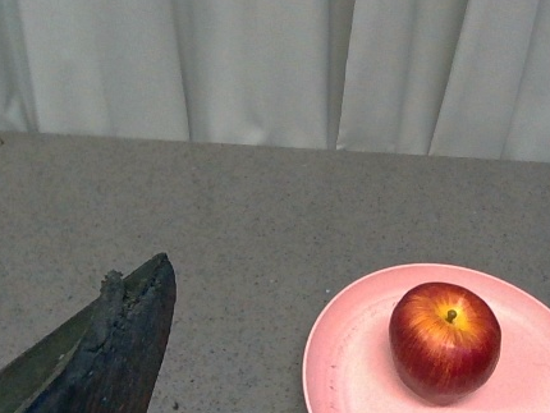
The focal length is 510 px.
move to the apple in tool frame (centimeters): 6.4 right, 20.0 down and 17.4 forward
